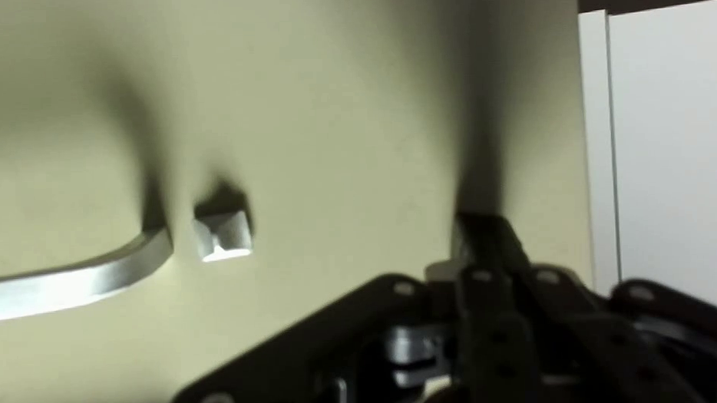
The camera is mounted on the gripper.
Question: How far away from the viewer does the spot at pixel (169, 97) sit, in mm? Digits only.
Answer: 159

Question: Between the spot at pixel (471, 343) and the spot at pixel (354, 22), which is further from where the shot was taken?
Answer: spot at pixel (354, 22)

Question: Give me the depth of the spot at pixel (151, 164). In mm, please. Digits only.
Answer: 163

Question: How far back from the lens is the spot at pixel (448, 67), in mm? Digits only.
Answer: 158

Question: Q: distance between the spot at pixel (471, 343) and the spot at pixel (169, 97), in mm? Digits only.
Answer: 110

